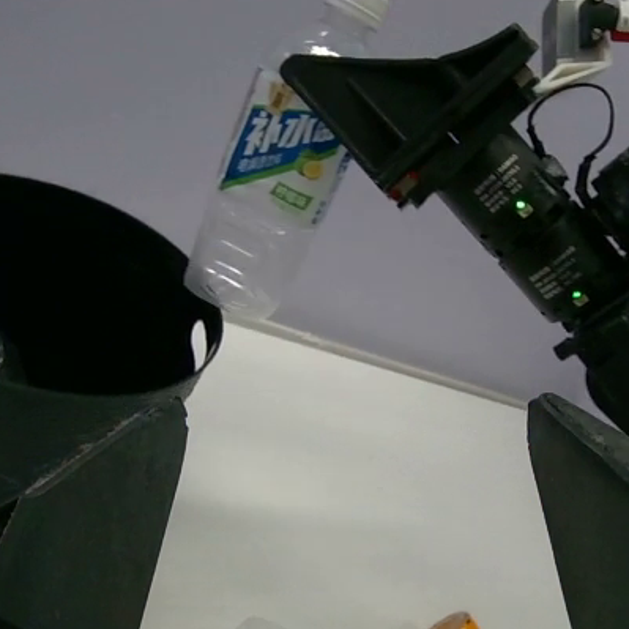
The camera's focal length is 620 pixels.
the black bin located at <24, 495> left or right of hand - left
the white-blue label located at <287, 160> left or right of hand - left
forward gap from fingertips along the gripper's pointing direction to the white-blue label located at <287, 160> - 19.7 cm
